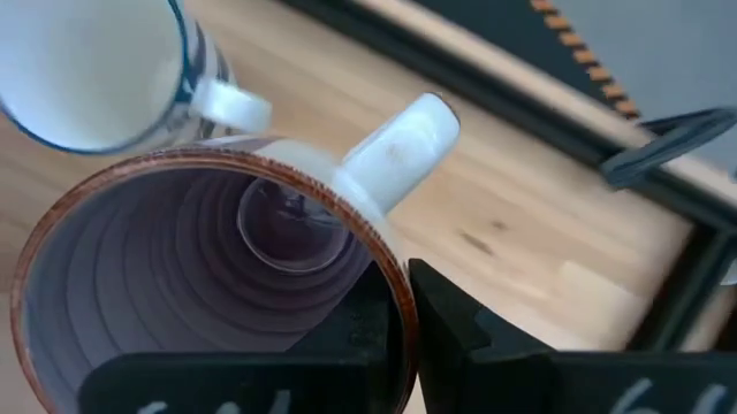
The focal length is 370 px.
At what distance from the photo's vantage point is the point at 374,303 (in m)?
0.076

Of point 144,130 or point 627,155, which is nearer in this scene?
point 144,130

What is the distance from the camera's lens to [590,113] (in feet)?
0.851

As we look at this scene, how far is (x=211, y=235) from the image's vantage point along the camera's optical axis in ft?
0.424

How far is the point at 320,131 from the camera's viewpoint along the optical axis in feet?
0.889

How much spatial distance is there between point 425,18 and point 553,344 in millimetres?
255

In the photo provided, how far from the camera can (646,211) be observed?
0.908ft

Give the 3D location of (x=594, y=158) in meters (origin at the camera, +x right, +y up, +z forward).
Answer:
(0.164, 0.036, 0.265)

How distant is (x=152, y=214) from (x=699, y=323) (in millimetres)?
362

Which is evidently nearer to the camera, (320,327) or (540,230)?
(320,327)

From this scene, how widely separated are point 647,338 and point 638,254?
0.062 metres

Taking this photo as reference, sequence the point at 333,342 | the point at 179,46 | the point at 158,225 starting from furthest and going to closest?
the point at 179,46, the point at 158,225, the point at 333,342

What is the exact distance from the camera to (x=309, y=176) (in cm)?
7.5

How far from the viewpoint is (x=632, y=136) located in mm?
260

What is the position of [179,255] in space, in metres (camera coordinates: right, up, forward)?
(-0.060, -0.015, 0.122)

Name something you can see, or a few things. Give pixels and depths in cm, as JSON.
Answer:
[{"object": "handle", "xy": [396, 150], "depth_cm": 11.6}]

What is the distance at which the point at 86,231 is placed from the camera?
0.304 feet
